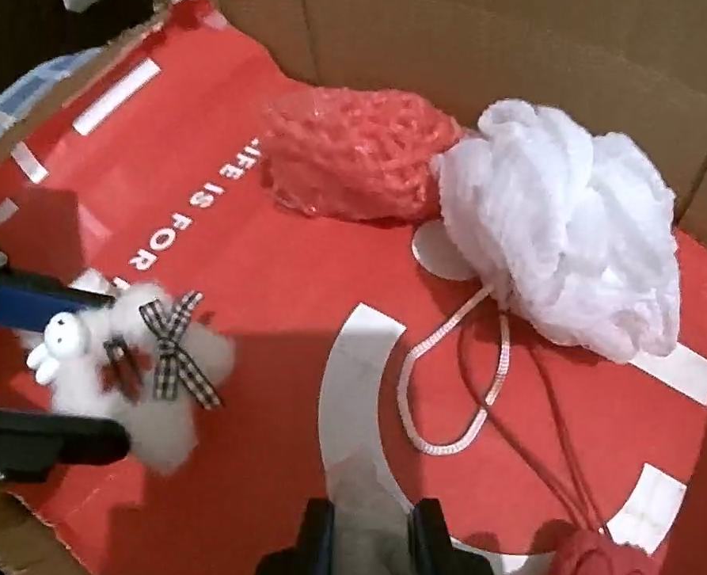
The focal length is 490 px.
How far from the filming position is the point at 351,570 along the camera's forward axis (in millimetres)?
100

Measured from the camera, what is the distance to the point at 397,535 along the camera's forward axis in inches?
4.07

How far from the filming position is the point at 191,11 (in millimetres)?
247

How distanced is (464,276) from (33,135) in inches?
8.67

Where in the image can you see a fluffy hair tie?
(165, 365)

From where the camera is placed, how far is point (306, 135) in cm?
17.2

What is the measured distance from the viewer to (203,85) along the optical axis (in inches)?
9.97

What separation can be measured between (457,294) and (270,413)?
8.1 cm

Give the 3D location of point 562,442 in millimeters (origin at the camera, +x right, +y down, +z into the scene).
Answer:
(70, 49, 144)

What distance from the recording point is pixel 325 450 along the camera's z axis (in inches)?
5.89

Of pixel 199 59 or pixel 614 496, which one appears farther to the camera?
pixel 199 59

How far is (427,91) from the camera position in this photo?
0.776 ft

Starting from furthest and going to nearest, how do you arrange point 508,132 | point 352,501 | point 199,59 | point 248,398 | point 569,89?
1. point 199,59
2. point 569,89
3. point 248,398
4. point 508,132
5. point 352,501

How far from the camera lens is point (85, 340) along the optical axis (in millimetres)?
129

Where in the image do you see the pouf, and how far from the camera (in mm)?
[568,230], 121 mm

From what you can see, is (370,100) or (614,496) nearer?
(614,496)

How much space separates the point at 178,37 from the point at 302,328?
202mm

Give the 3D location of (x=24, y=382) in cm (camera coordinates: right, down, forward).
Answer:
(-14.7, 3.4, 17.8)

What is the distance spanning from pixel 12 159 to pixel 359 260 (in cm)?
18.4
